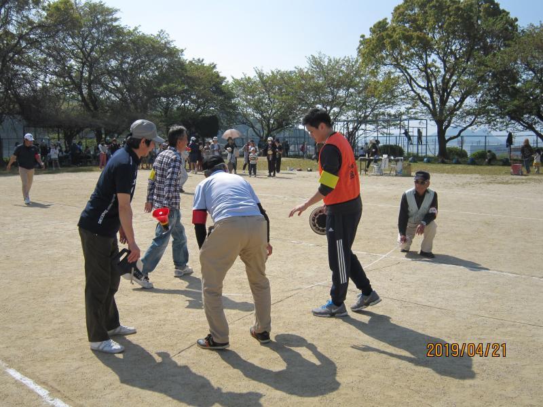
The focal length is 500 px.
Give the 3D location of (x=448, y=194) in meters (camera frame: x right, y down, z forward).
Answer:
(5.55, -0.29, 15.72)

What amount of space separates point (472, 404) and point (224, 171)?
2.61 m

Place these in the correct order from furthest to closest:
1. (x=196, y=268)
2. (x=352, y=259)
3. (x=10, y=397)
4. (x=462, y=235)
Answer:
1. (x=462, y=235)
2. (x=196, y=268)
3. (x=352, y=259)
4. (x=10, y=397)

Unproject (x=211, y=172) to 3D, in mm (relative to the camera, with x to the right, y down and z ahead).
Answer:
(-523, -269, 4363)

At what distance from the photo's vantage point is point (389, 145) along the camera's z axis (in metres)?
38.8

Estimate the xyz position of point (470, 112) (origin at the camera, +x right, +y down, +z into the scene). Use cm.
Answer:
(1463, -670, 3678)

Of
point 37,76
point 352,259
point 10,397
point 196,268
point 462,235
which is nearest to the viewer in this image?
point 10,397

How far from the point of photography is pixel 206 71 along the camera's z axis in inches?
1966

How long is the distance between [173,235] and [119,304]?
141cm

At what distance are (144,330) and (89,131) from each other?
42.3 metres

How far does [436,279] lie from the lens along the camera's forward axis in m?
6.39

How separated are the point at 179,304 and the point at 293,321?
134cm

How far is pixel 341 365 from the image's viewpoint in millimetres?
3941

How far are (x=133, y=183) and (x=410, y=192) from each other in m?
4.90

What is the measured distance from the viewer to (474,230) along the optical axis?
9.63 metres

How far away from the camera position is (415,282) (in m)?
6.25

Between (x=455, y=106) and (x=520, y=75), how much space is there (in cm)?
500

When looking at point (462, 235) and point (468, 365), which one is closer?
point (468, 365)

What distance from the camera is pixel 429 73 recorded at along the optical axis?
38531mm

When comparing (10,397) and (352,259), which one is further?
(352,259)

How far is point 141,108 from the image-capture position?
4406 cm

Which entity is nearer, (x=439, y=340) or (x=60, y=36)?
(x=439, y=340)

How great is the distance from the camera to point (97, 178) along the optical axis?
22.5m
